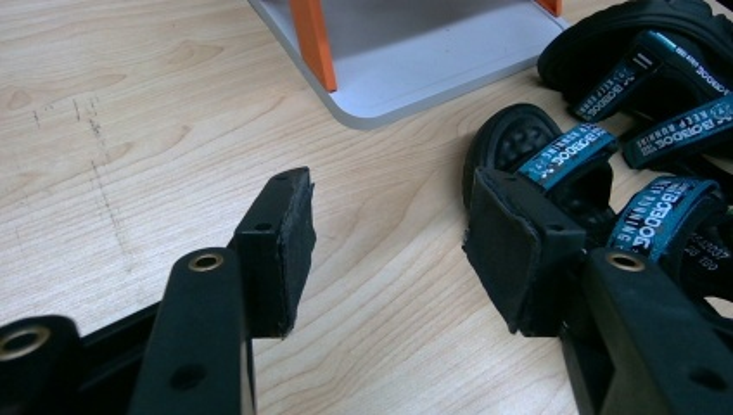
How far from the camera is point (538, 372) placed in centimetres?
19.0

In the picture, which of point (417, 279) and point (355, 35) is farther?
point (355, 35)

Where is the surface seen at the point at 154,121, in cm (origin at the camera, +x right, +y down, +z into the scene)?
(-13.0, -5.3, 22.9)

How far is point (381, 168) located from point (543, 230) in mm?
168

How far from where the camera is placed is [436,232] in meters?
0.22

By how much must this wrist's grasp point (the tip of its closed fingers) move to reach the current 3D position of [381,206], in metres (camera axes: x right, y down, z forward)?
(-0.001, -0.003, 0.113)

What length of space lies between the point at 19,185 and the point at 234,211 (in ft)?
0.36

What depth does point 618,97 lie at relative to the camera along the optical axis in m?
0.26

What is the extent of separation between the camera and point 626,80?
0.803ft

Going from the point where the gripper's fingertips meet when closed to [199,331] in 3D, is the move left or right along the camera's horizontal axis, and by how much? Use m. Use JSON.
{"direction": "left", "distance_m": 0.036}

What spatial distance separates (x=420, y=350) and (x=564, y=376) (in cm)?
7.6

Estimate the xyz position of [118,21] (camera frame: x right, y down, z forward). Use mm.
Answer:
(-178, -133, 266)

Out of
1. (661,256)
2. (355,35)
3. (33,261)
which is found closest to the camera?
(661,256)

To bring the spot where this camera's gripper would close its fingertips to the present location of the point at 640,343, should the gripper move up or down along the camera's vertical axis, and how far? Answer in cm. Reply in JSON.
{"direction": "down", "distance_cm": 1.8}

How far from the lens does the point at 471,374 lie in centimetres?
18.5

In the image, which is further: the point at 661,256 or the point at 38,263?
the point at 38,263

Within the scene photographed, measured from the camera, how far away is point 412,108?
0.861ft

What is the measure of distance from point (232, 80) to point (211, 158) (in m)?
0.07

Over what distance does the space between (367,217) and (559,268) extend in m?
0.15

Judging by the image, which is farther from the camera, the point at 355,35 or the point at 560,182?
the point at 355,35

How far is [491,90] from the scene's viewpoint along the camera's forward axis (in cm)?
29.4

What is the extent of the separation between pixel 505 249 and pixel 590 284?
0.067 ft

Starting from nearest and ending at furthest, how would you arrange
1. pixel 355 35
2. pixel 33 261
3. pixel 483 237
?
pixel 483 237 < pixel 33 261 < pixel 355 35

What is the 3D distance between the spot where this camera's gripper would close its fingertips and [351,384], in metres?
0.10

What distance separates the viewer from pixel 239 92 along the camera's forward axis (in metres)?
0.25

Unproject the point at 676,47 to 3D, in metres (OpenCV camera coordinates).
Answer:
(0.192, -0.099, 0.231)

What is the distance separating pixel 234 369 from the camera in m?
0.05
